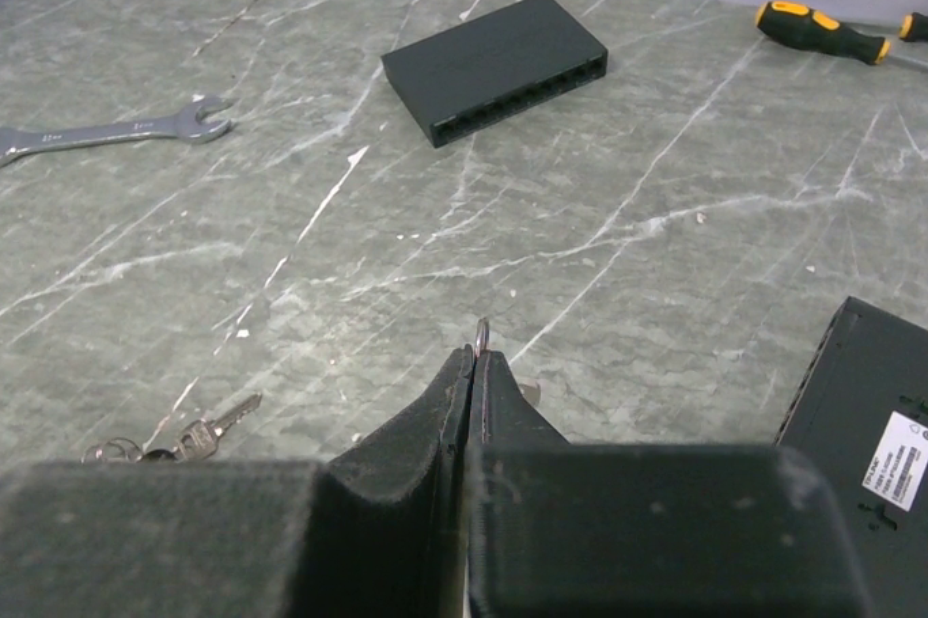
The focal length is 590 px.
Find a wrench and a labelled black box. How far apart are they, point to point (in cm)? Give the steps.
Wrench: at (10, 143), depth ~ 49.8 cm
Labelled black box: at (510, 60), depth ~ 47.2 cm
Offset in the image plane ~ 43.1 cm
Depth offset = 49.8 - 47.2 = 2.6 cm
Total distance = sqrt(offset in the image plane**2 + depth offset**2) = sqrt(43.1**2 + 2.6**2) = 43.2 cm
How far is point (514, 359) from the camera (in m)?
0.360
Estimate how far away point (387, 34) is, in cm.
54.6
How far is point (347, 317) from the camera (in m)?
0.385
